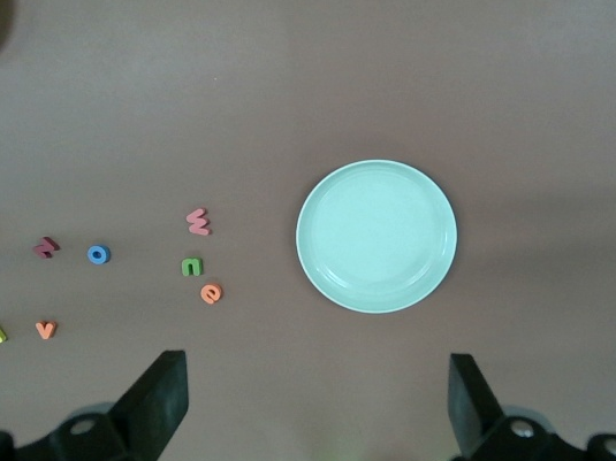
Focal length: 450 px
lateral gap to the blue plate at [375, 239] - 46 millimetres to the right.
axial distance tip to the blue plate at [375, 239] - 407 millimetres.
